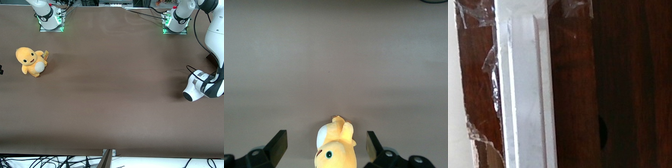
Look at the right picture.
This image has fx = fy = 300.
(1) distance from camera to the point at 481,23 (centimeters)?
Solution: Maybe 17.4 cm.
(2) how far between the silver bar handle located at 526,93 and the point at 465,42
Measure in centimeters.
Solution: Best guess: 5.8 cm.
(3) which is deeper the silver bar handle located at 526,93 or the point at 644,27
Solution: Probably the point at 644,27.
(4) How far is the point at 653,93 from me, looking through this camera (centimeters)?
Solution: Roughly 26.3 cm from the viewpoint.
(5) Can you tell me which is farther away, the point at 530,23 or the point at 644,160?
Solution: The point at 644,160, by depth.
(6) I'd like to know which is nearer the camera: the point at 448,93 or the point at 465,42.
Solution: the point at 465,42
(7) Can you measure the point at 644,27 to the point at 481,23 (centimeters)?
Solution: Around 14.6 cm.
